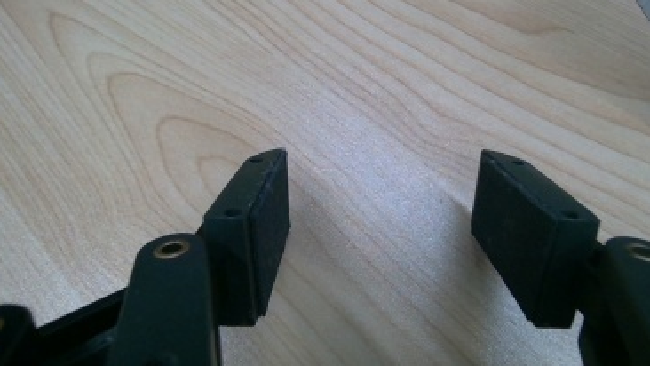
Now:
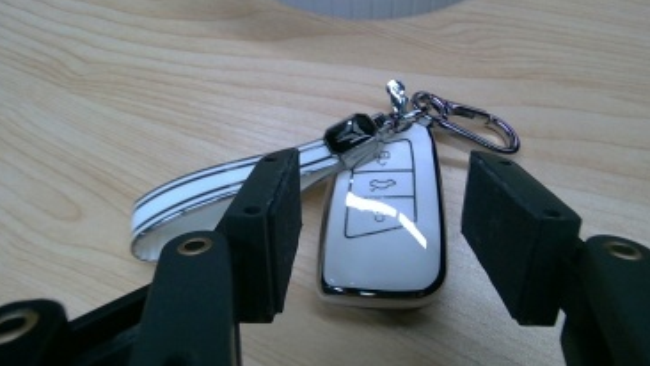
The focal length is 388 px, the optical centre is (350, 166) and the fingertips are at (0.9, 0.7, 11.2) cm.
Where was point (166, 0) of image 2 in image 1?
[540, 39]
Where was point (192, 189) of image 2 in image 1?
out of view
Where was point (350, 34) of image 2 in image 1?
out of view
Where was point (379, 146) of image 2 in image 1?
out of view
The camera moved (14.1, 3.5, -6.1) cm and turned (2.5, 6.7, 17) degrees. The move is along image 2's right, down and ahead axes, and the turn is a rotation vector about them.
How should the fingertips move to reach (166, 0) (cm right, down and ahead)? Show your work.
Same point in image 1: (540, 39)
Lens distortion: small
With the camera's turn undone = (540, 39) rotated by (-2.5, -6.7, -17) degrees = (445, 22)
Parallax in x = 445 - 166 = 279 px
Pixels from centre = 445 - 350 = 95 px
Depth = (focal length * move right - pixels from centre * move ahead) / parallax = (388 * 14.1 - 95 * (-6.1)) / 279 = (5470.8 - (-579.5)) / 279 = 6050.3 / 279 = 21.7 cm
Right of the camera: about -10.5 cm
Down from the camera: about -9.4 cm
From the fingertips = (right, down, depth) - fingertips = (-10.5, -9.4, 21.7) - (0.9, 0.7, 11.2) = (-11.4, -10.1, 10.5) cm
Between the fingers? no
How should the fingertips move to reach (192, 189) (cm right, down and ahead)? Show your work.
Same point in image 1: out of view, so can't triangulate
Depth by eye: about 12.5 cm
Right of the camera = (x - centre x) * depth / focal length = (192 - 350) * 12.5 / 388 = -5.1 cm
Down from the camera = (y - centre y) * depth / focal length = (189 - 166) * 12.5 / 388 = 0.7 cm
From the fingertips = (right, down, depth) - fingertips = (-5.1, 0.7, 12.5) - (0.9, 0.7, 11.2) = (-6.0, 0.0, 1.3) cm
Between the fingers? no
